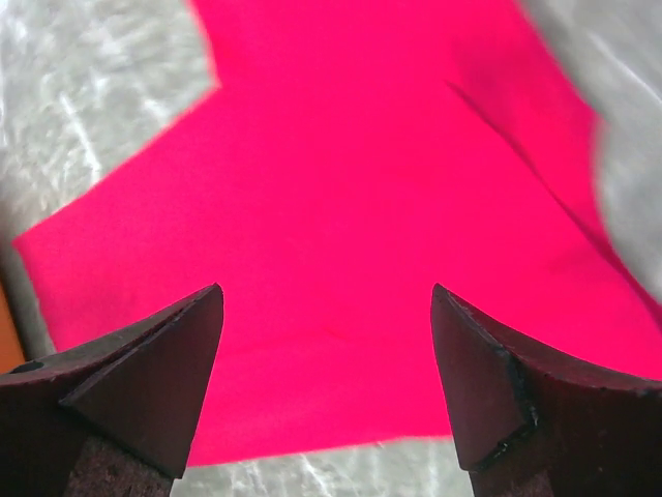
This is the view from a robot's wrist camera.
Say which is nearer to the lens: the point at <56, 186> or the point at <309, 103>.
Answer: point at <309, 103>
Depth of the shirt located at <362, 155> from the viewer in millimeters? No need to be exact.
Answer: 309
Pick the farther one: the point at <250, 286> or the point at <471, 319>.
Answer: point at <250, 286>
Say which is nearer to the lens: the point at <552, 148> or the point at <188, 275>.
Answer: point at <552, 148>
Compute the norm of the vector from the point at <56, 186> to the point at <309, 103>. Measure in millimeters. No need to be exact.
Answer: 370
